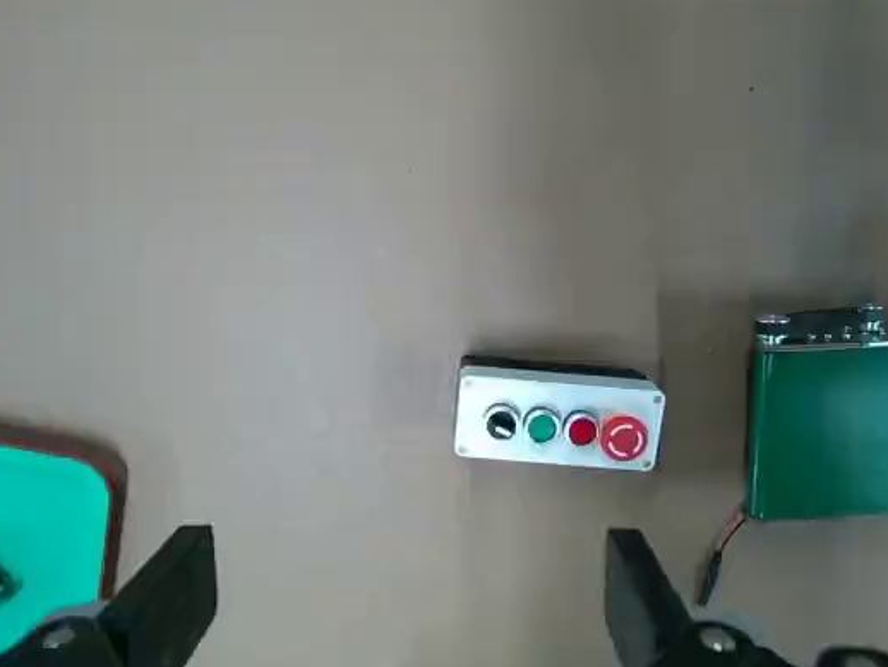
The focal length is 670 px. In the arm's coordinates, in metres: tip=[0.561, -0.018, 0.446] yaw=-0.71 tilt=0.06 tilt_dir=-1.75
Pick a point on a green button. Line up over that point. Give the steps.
Green button: at (540, 426)
Spot straight below the gripper: (434, 291)
Offset right in the picture ≈ 0.086 m
Offset up in the picture ≈ -0.102 m
Picture right, in the arm's axes = (cos(yaw), sin(yaw)) = (cos(-0.71), sin(-0.71)) = (0.758, -0.652)
Picture up, in the arm's axes = (-sin(yaw), cos(yaw)) = (0.652, 0.758)
Move = offset right × picture right + offset up × picture up = 0.086 × (0.758, -0.652) + (-0.102) × (0.652, 0.758) = (-0.001, -0.133) m
New position = tip + move = (0.561, -0.018) + (-0.001, -0.133) = (0.560, -0.151) m
Distance to move = √((-0.001)² + (-0.133)²) = 0.133 m
Lined up already (within 0.02 m)? 0.133 ≥ 0.02, so no
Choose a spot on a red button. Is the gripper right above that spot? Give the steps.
Red button: at (624, 438)
Spot straight below the gripper: (434, 291)
Offset right in the picture ≈ 0.153 m
Offset up in the picture ≈ -0.109 m
Picture right, in the arm's axes = (cos(yaw), sin(yaw)) = (cos(-0.71), sin(-0.71)) = (0.758, -0.652)
Picture up, in the arm's axes = (-sin(yaw), cos(yaw)) = (0.652, 0.758)
Move = offset right × picture right + offset up × picture up = 0.153 × (0.758, -0.652) + (-0.109) × (0.652, 0.758) = (0.045, -0.182) m
New position = tip + move = (0.561, -0.018) + (0.045, -0.182) = (0.606, -0.200) m
Distance to move = √(0.045² + (-0.182)²) = 0.187 m
Lined up (within 0.02 m)? 0.187 ≥ 0.02, so no
